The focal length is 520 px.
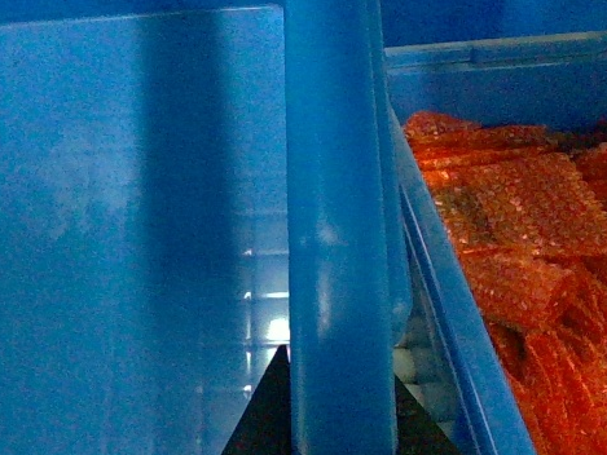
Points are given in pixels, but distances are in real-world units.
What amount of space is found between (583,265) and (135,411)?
315 mm

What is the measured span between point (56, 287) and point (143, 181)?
0.220 ft

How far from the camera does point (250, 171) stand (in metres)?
0.269

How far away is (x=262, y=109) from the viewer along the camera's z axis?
279mm

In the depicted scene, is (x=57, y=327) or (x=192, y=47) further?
(x=192, y=47)

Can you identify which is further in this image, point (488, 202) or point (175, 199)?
point (488, 202)

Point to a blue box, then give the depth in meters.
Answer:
[460, 292], 0.265 meters

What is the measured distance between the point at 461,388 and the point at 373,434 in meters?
0.175

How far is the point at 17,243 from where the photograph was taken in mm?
251

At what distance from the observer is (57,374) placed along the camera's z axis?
22.8 cm

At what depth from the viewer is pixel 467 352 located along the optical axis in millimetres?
238

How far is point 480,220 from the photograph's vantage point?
410 millimetres

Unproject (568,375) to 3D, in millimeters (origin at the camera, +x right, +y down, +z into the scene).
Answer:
(144, 81, 286)

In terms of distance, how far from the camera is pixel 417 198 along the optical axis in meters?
0.305

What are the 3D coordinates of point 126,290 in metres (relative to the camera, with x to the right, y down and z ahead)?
(-0.084, 0.030, 0.241)

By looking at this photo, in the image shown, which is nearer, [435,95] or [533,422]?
[533,422]

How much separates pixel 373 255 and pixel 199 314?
17.4 cm

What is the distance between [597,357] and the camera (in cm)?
29.7
